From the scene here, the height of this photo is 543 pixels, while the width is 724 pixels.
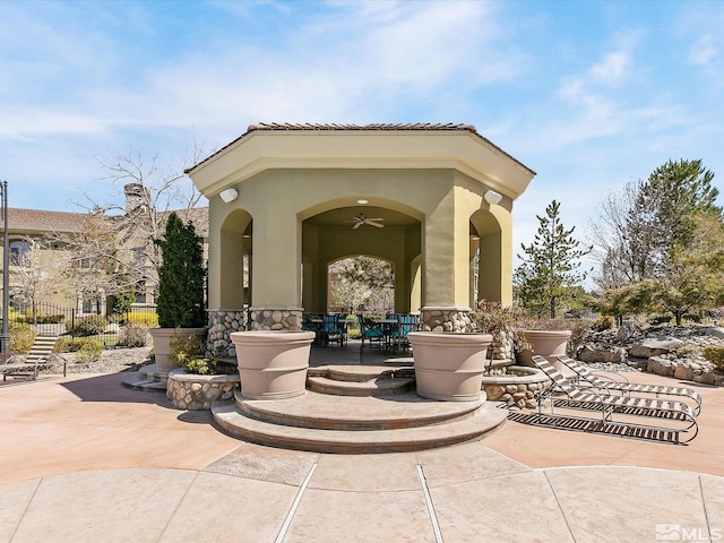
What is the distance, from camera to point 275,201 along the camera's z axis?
813cm

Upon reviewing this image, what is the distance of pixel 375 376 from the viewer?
7.34 meters

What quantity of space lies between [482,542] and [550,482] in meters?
1.42

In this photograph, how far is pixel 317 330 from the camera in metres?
12.0

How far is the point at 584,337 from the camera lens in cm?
1571

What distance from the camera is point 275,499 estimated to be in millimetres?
3914

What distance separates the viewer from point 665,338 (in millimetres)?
14195

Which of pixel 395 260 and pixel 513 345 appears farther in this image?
pixel 395 260

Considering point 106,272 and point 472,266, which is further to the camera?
point 106,272

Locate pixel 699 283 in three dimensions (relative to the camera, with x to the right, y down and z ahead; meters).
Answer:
(12.50, 0.44, 15.36)

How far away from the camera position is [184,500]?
3887 mm

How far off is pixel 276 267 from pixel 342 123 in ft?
10.0

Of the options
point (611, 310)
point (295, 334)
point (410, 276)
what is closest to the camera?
point (295, 334)

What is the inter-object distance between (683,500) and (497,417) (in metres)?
2.55

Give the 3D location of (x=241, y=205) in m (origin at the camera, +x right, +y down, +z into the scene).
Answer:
(-2.59, -1.42, 8.91)

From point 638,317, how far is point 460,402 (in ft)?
62.2

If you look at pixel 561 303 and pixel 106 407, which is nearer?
pixel 106 407

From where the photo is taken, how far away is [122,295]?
2541 centimetres

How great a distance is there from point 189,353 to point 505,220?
761cm

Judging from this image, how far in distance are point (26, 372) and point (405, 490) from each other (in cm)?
1164

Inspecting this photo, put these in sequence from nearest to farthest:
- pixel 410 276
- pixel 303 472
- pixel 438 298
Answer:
pixel 303 472, pixel 438 298, pixel 410 276

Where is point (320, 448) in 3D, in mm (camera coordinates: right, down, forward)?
(-517, 2218, 5199)

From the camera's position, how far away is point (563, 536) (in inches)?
130
